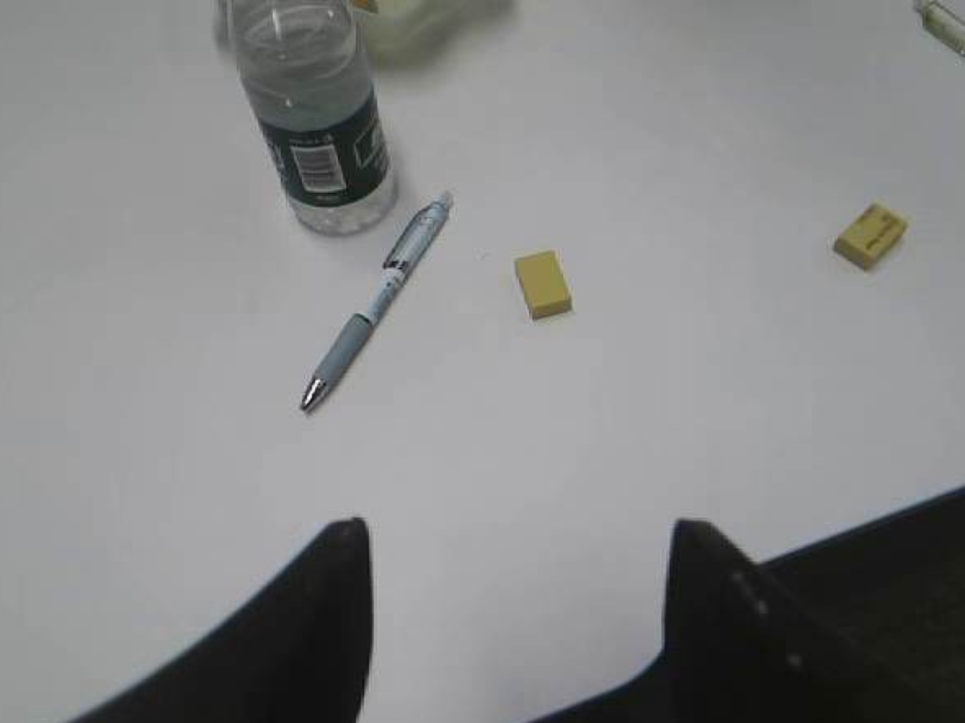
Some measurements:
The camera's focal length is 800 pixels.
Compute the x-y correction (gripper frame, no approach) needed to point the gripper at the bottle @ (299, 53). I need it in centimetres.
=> Go 9.0 cm left and 7.3 cm up.
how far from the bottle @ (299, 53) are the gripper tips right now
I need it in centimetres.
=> 29.9 cm in a straight line.
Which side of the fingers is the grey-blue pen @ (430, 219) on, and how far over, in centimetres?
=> Something like 4.1 cm left.
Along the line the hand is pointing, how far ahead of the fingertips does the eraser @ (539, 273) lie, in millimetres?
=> Estimated 296 mm.
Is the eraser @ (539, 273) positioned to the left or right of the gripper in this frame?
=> Hmm, right.
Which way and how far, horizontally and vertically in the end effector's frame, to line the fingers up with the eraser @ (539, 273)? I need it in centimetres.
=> The gripper should go 1.7 cm right and 3.1 cm down.
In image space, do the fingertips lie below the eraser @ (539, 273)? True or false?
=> True.
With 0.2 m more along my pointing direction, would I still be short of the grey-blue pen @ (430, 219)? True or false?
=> true
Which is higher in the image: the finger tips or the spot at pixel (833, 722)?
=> The finger tips are higher in the image.
